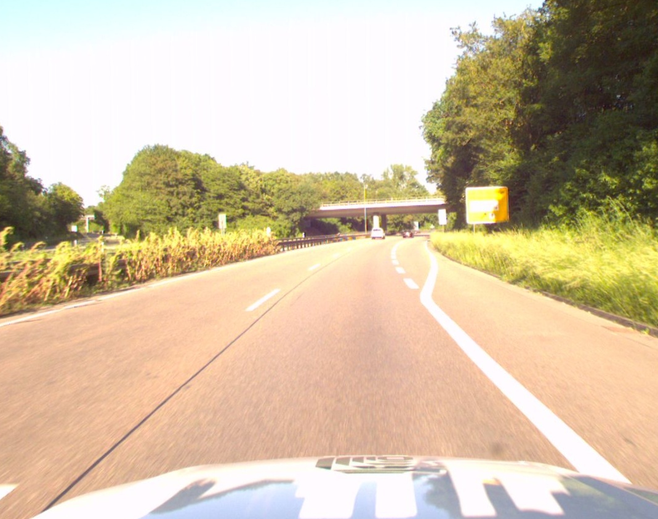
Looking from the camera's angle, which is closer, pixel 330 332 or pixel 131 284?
pixel 330 332

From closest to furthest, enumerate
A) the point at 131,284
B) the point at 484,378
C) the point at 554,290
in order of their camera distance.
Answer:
the point at 484,378 → the point at 554,290 → the point at 131,284

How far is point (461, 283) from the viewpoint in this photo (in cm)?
1568

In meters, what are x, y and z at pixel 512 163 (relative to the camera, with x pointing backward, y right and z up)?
(-36.21, 11.47, 5.93)

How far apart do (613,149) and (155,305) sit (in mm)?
18102

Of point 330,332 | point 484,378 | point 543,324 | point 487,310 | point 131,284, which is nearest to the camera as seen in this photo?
point 484,378

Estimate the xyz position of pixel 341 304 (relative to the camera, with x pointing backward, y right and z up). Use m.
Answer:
(-11.47, 0.28, -0.84)

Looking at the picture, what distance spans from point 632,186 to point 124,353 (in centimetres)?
1716

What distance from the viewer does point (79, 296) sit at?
41.4ft

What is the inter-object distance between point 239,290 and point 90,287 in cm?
357

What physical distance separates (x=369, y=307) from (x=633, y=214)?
1214cm

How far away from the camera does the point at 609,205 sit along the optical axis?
866 inches

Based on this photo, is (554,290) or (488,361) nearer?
(488,361)

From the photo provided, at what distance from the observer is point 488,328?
28.8ft

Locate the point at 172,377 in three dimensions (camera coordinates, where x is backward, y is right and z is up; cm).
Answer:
(-596, -151, -113)

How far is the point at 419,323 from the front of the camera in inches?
369

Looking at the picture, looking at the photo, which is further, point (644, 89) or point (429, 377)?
point (644, 89)

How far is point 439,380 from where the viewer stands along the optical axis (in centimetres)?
586

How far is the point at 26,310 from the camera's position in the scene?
34.8 ft

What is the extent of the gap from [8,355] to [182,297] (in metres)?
5.63

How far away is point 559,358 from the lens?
670 centimetres

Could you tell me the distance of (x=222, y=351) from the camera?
730 centimetres

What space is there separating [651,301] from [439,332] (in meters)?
3.59
